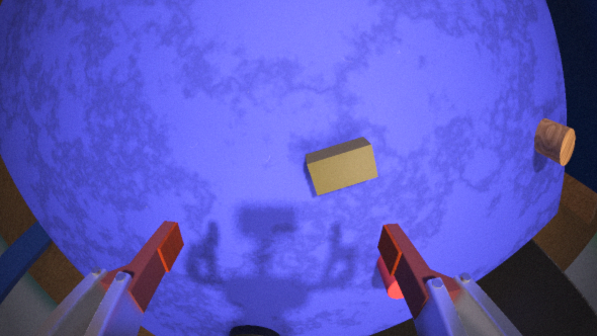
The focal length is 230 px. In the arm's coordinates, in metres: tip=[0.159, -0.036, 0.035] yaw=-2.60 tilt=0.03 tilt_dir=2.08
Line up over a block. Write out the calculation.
Block: at (341, 165)
Going straight down, the gripper lands at: (283, 163)
Gap right in the picture ≈ 0.046 m
Gap up in the picture ≈ 0.009 m
Picture right, in the arm's axes = (cos(yaw), sin(yaw)) = (cos(-2.60), sin(-2.60)) = (-0.857, -0.516)
Picture up, in the arm's axes = (-sin(yaw), cos(yaw)) = (0.516, -0.857)
Move = gap right × picture right + gap up × picture up = 0.046 × (-0.857, -0.516) + 0.009 × (0.516, -0.857) = (-0.035, -0.031) m
Target = tip + move = (0.159, -0.036) + (-0.035, -0.031) = (0.124, -0.067) m
Distance to move = √((-0.035)² + (-0.031)²) = 0.047 m
Lined up to begin with (within 0.02 m)? 0.047 ≥ 0.02, so no
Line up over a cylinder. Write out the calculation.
Cylinder: at (549, 141)
Going straight down, the gripper lands at: (283, 163)
Gap right in the picture ≈ 0.330 m
Gap up in the picture ≈ 0.049 m
Picture right, in the arm's axes = (cos(yaw), sin(yaw)) = (cos(-2.60), sin(-2.60)) = (-0.857, -0.516)
Picture up, in the arm's axes = (-sin(yaw), cos(yaw)) = (0.516, -0.857)
Move = gap right × picture right + gap up × picture up = 0.330 × (-0.857, -0.516) + 0.049 × (0.516, -0.857) = (-0.258, -0.212) m
Target = tip + move = (0.159, -0.036) + (-0.258, -0.212) = (-0.099, -0.248) m
Distance to move = √((-0.258)² + (-0.212)²) = 0.334 m
Lined up to begin with (within 0.02 m)? 0.334 ≥ 0.02, so no
